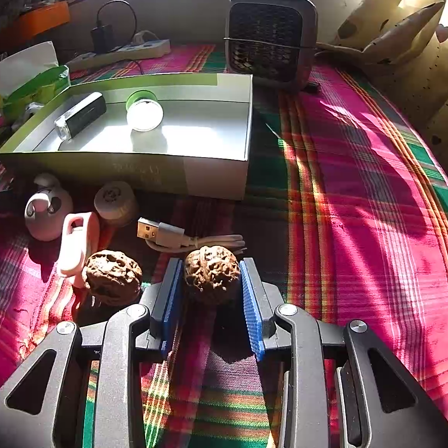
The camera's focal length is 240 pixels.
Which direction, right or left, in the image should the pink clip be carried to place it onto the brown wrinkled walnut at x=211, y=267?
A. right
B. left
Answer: A
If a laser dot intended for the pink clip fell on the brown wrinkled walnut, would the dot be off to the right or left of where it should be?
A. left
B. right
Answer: B
